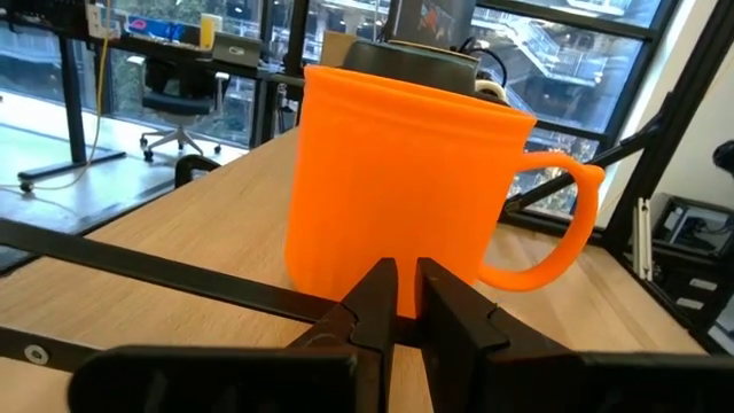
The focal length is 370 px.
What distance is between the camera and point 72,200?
187.7cm

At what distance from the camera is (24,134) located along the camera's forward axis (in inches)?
93.33

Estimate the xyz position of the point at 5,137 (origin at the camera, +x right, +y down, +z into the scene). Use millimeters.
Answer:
(-2264, -454, 2282)

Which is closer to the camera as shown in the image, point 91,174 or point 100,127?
point 91,174

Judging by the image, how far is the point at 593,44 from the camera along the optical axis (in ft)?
7.367

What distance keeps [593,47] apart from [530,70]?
38.5 centimetres

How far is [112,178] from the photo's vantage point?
7.107 ft

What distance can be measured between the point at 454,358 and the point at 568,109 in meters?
2.725

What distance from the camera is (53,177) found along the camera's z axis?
6.661 feet

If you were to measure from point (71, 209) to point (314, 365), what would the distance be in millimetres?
2298

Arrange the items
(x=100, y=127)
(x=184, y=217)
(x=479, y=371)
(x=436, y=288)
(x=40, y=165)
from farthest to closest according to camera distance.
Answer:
(x=100, y=127) → (x=40, y=165) → (x=184, y=217) → (x=436, y=288) → (x=479, y=371)

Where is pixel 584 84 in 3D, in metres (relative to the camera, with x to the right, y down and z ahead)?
(1.352, -0.796, 2.326)

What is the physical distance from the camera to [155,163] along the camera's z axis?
2450 mm

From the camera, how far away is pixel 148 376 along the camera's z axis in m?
0.035

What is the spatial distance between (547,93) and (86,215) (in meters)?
2.694

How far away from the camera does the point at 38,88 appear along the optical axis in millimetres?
2906

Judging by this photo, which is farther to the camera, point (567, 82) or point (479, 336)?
point (567, 82)

